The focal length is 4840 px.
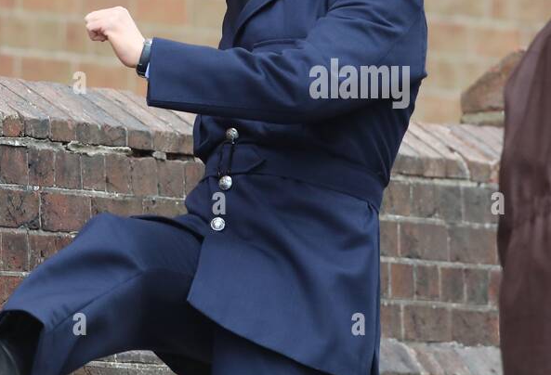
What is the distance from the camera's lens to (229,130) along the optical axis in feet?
35.0

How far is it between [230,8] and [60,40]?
33.5 ft

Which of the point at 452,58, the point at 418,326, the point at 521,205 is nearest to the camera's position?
the point at 521,205

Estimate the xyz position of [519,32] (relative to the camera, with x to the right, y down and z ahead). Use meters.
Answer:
(1.17, -0.74, 23.18)

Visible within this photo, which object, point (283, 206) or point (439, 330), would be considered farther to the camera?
point (439, 330)

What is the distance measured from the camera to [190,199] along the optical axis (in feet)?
35.5

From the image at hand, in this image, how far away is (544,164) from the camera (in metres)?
9.25

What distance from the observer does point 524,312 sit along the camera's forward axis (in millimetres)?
9231

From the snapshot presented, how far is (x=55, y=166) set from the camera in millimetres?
14318

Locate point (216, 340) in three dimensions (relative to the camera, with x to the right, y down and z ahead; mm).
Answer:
(-128, 330, 10462)

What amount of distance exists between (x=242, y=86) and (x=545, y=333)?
119cm

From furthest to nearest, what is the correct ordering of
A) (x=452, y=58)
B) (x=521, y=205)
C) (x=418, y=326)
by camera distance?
(x=452, y=58), (x=418, y=326), (x=521, y=205)

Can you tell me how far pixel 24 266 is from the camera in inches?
556

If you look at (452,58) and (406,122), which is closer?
(406,122)

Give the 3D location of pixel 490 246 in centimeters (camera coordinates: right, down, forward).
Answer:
(72, 20, 1621)

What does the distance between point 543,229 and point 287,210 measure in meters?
1.38

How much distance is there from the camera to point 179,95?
10.1 meters

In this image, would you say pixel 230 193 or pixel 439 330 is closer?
pixel 230 193

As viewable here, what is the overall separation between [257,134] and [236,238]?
9.1 inches

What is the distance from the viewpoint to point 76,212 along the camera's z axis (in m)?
14.4

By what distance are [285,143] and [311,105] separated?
457 mm

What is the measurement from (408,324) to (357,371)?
520cm

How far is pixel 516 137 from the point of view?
941cm
